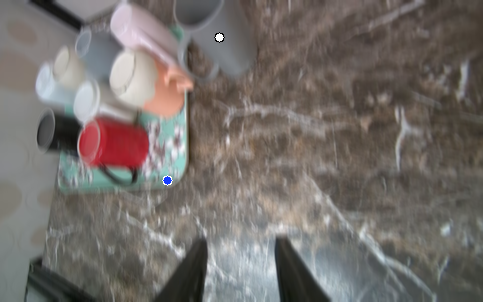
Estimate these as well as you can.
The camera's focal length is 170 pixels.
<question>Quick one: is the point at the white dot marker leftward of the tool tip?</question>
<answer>yep</answer>
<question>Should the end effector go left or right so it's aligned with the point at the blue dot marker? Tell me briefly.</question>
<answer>From what I can see, left.</answer>
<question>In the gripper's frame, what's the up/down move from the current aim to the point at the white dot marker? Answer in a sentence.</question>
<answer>I'd say 4.3 inches up.</answer>
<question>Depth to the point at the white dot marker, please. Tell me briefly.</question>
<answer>Somewhere near 8.6 inches.</answer>
